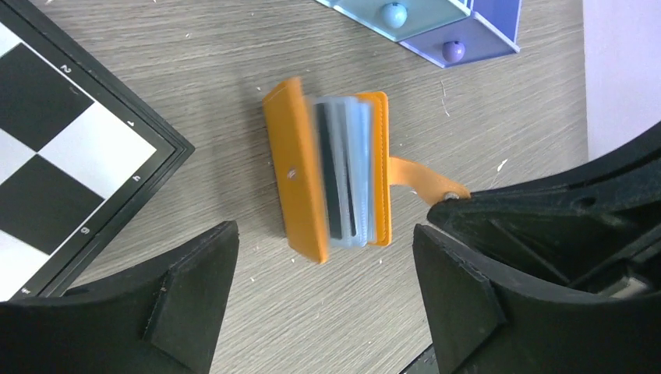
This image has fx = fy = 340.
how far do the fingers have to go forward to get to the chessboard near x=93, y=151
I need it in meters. About 0.040 m
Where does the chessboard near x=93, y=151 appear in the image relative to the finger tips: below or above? Above
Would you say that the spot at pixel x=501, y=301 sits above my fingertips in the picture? No
